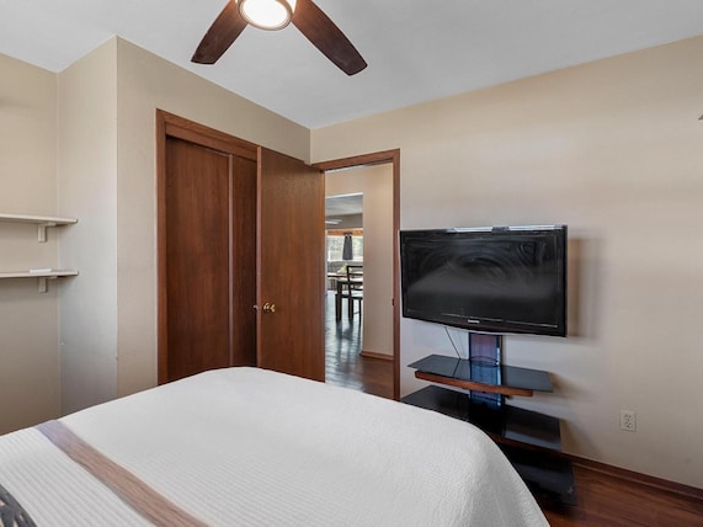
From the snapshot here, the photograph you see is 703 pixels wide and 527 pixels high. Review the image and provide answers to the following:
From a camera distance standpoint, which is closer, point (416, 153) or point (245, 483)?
point (245, 483)

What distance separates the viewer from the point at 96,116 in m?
1.94

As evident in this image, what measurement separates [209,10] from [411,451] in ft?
6.86

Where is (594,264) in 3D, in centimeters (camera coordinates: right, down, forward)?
(146, 0, 205)

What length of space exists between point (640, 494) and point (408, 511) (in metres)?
2.01

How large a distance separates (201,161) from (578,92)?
2485 mm

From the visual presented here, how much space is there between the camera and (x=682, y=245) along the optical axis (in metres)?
1.85

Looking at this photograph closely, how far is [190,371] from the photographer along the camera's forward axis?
2.29 m

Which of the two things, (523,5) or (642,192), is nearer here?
(523,5)

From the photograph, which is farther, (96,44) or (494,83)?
(494,83)

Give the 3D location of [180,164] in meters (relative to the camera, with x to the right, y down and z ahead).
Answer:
(-1.12, -0.65, 2.24)

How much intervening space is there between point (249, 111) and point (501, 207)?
2000mm

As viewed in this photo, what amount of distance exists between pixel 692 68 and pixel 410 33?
1.54 meters

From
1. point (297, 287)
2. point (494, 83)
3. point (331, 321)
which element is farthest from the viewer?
point (331, 321)

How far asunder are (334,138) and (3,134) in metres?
2.20

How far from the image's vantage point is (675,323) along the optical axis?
1865 millimetres

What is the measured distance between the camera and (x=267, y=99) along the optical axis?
8.57 ft

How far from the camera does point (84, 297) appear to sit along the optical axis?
6.63 feet

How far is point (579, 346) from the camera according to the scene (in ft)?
6.86

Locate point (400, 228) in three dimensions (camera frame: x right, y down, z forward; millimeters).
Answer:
(395, -282, 2742)

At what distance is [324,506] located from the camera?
0.73 meters

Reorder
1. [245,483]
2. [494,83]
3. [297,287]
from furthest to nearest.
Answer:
[297,287]
[494,83]
[245,483]

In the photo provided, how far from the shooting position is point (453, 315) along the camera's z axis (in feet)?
7.33
